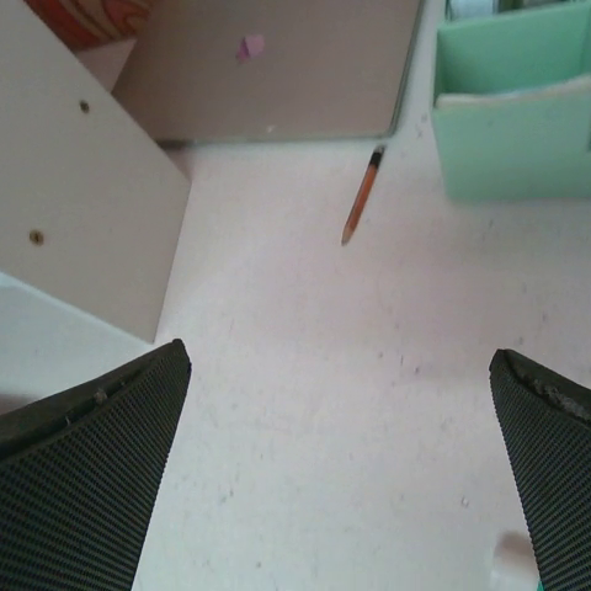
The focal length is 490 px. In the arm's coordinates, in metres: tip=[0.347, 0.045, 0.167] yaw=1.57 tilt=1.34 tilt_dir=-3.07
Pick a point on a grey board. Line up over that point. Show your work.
Grey board: at (285, 63)
Going straight down, the gripper lands at: (417, 444)
Error right in the picture ≈ -0.094 m
Error up in the picture ≈ 0.323 m
Picture right, in the arm's axes = (cos(yaw), sin(yaw)) = (cos(1.57), sin(1.57)) = (0.001, 1.000)
Picture up, in the arm's axes = (-sin(yaw), cos(yaw)) = (-1.000, 0.001)
Move = error right × picture right + error up × picture up = -0.094 × (0.001, 1.000) + 0.323 × (-1.000, 0.001) = (-0.323, -0.094) m
Target = tip + move = (0.347, 0.045) + (-0.323, -0.094) = (0.024, -0.049) m
Length of the move = √((-0.323)² + (-0.094)²) = 0.336 m
Already lined up (within 0.02 m)? 0.336 ≥ 0.02, so no
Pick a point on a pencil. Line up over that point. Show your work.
Pencil: at (360, 196)
Going straight down, the gripper lands at: (417, 444)
Error right in the picture ≈ -0.030 m
Error up in the picture ≈ 0.176 m
Picture right, in the arm's axes = (cos(yaw), sin(yaw)) = (cos(1.57), sin(1.57)) = (0.001, 1.000)
Picture up, in the arm's axes = (-sin(yaw), cos(yaw)) = (-1.000, 0.001)
Move = error right × picture right + error up × picture up = -0.030 × (0.001, 1.000) + 0.176 × (-1.000, 0.001) = (-0.176, -0.030) m
Target = tip + move = (0.347, 0.045) + (-0.176, -0.030) = (0.171, 0.015) m
Length of the move = √((-0.176)² + (-0.030)²) = 0.179 m
Already lined up (within 0.02 m)? 0.179 ≥ 0.02, so no
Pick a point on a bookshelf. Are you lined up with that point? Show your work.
Bookshelf: at (51, 185)
Going straight down, the gripper lands at: (417, 444)
Error right in the picture ≈ -0.187 m
Error up in the picture ≈ 0.132 m
Picture right, in the arm's axes = (cos(yaw), sin(yaw)) = (cos(1.57), sin(1.57)) = (0.001, 1.000)
Picture up, in the arm's axes = (-sin(yaw), cos(yaw)) = (-1.000, 0.001)
Move = error right × picture right + error up × picture up = -0.187 × (0.001, 1.000) + 0.132 × (-1.000, 0.001) = (-0.132, -0.187) m
Target = tip + move = (0.347, 0.045) + (-0.132, -0.187) = (0.215, -0.142) m
Length of the move = √((-0.132)² + (-0.187)²) = 0.229 m
Lined up (within 0.02 m)? 0.229 ≥ 0.02, so no
